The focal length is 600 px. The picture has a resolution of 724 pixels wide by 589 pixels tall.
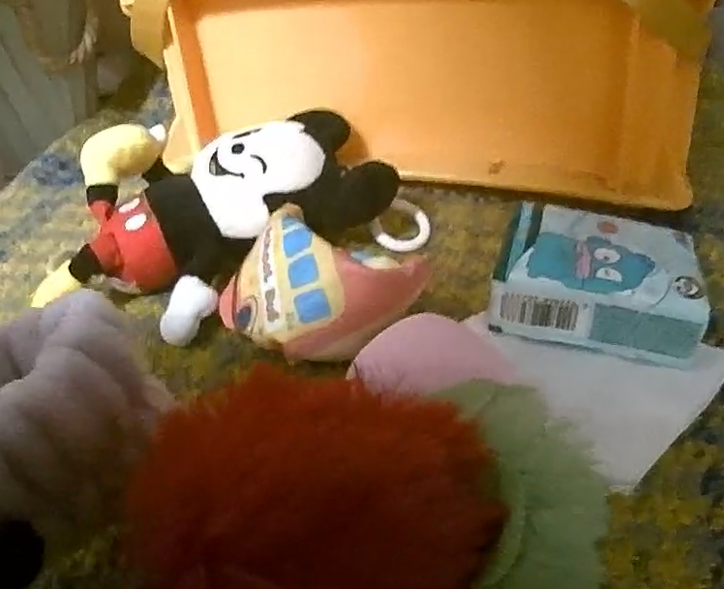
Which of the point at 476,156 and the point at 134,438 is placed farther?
the point at 476,156

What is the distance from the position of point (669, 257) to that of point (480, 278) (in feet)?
0.25

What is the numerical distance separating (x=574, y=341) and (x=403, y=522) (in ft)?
0.41

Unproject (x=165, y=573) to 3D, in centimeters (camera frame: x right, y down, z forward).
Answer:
(-2.9, 4.0, 7.6)

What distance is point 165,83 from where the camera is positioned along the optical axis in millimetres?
467

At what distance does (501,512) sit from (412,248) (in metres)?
0.18

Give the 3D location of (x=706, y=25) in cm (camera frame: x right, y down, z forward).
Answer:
(14.5, -11.9, 20.5)

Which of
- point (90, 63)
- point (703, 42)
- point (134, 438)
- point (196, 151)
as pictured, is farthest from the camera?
point (90, 63)

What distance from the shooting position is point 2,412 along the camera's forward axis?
0.10 metres

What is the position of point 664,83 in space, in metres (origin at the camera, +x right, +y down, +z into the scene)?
(0.133, -0.097, 0.229)

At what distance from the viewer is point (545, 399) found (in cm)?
16.9

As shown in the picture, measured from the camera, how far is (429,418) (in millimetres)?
84

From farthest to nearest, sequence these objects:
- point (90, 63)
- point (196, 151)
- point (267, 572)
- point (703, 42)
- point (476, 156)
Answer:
1. point (90, 63)
2. point (196, 151)
3. point (476, 156)
4. point (703, 42)
5. point (267, 572)

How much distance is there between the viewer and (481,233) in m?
0.26

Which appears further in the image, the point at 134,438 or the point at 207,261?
the point at 207,261

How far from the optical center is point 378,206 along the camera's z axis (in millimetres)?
237

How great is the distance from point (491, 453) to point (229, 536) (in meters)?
0.04

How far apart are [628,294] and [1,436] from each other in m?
0.17

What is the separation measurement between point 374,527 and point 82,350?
77mm

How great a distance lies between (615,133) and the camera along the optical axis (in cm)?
25.2

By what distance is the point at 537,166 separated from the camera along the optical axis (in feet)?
0.90

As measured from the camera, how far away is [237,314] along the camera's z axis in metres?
0.19

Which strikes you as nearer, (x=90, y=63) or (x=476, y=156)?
(x=476, y=156)
